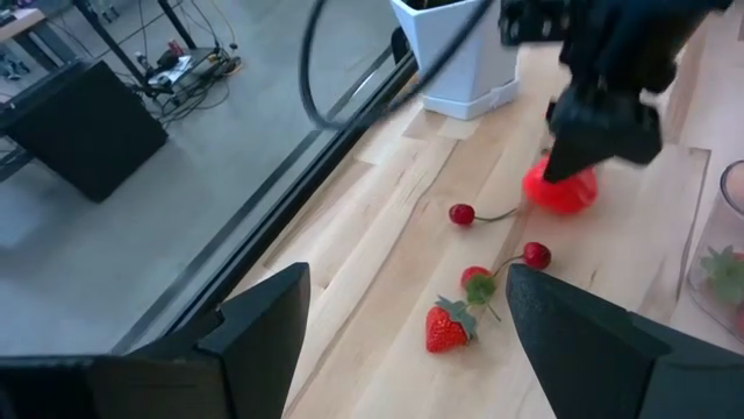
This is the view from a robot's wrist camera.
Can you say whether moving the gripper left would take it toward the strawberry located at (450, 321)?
no
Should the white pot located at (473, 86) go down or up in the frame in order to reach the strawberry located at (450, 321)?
down
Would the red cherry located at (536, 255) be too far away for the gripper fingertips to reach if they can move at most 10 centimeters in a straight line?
yes
